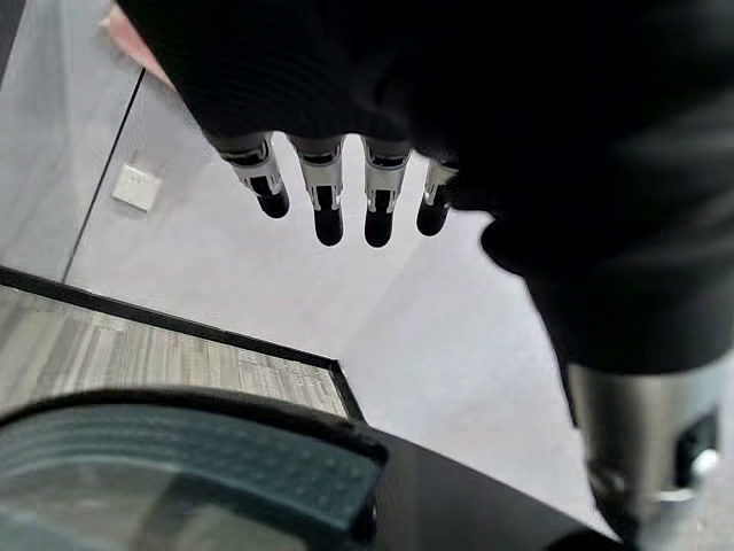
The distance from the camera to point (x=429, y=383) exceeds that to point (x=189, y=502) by 84.9 cm.
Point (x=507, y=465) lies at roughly 73.5 cm from the camera.
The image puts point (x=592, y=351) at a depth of 8.7 cm.
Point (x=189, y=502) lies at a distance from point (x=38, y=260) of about 98.2 cm.
